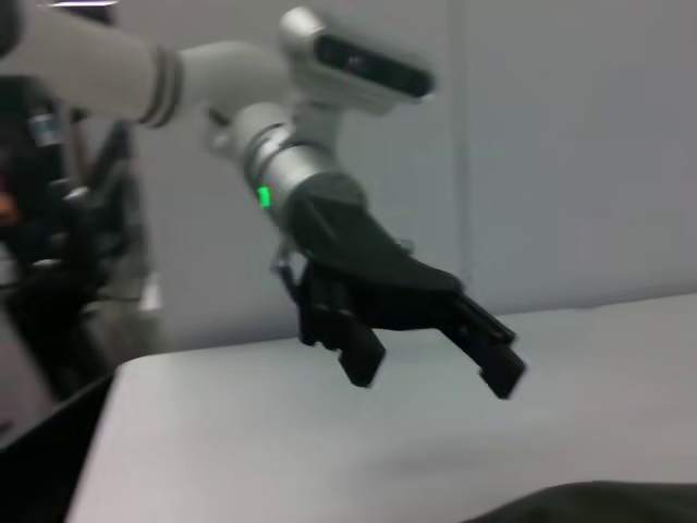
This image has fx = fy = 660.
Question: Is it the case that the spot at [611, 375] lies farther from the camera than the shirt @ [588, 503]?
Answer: yep

